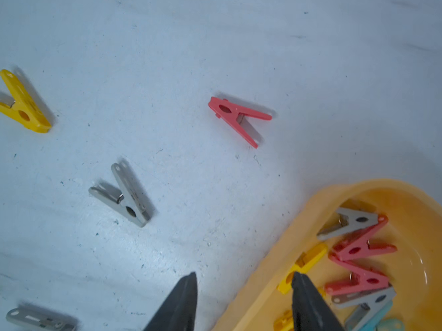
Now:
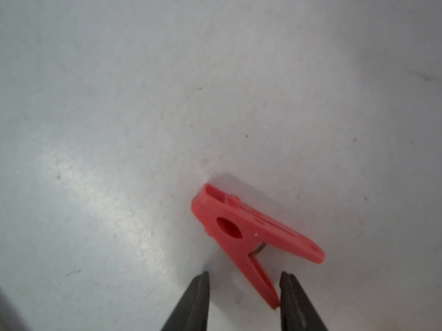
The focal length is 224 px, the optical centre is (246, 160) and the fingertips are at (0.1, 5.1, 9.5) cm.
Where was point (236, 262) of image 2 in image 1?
[230, 124]
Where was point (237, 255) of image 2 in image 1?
[231, 121]
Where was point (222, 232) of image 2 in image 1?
[222, 111]
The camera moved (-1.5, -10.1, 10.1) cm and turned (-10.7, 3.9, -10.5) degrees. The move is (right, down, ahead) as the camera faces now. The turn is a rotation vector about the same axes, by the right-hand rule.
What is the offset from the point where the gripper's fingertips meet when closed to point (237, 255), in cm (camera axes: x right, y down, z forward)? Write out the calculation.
Same point in image 1: (231, 121)
Lens distortion: small, but non-square pixels can throw off triangulation
Depth ≈ 8.6 cm
Right of the camera ≈ -0.3 cm
Down from the camera ≈ 3.4 cm
Offset = (right, down, depth) − fingertips = (-0.3, 3.4, 8.6) − (0.1, 5.1, 9.5) = (-0.4, -1.7, -0.9) cm
Is that point where the fingertips would close? no
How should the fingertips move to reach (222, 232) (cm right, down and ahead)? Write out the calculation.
Same point in image 1: (222, 111)
Lens distortion: small, but non-square pixels can throw off triangulation
Depth ≈ 8.2 cm
Right of the camera = (x − centre x) × depth / focal length = (222 − 246) × 8.2 / 224 = -0.9 cm
Down from the camera = (y − centre y) × depth / focal length = (232 − 160) × 8.2 / 224 = 2.6 cm
Offset = (right, down, depth) − fingertips = (-0.9, 2.6, 8.2) − (0.1, 5.1, 9.5) = (-1.0, -2.5, -1.3) cm
Is that point where the fingertips would close? no
